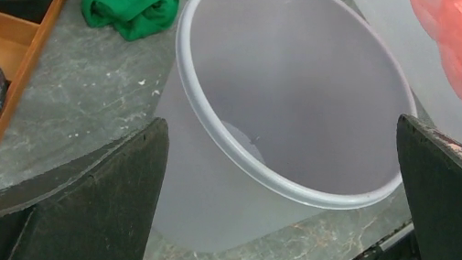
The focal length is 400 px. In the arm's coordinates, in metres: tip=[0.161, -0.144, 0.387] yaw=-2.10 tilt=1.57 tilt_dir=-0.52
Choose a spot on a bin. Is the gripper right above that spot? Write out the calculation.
Bin: at (285, 85)
Where the gripper would land: below the image
Error right in the image ~ 0.133 m
Error up in the image ~ 0.227 m
Image right, in the arm's axes = (cos(yaw), sin(yaw)) = (cos(-2.10), sin(-2.10)) = (-0.505, -0.863)
Image up, in the arm's axes = (-sin(yaw), cos(yaw)) = (0.863, -0.505)
Move = error right * image right + error up * image up = 0.133 * (-0.505, -0.863) + 0.227 * (0.863, -0.505) = (0.129, -0.229) m
Goal = tip + move = (0.161, -0.144) + (0.129, -0.229) = (0.290, -0.373) m
Distance to move = sqrt(0.129**2 + (-0.229)**2) = 0.263 m
Lined up (within 0.02 m)? 0.263 >= 0.02, so no
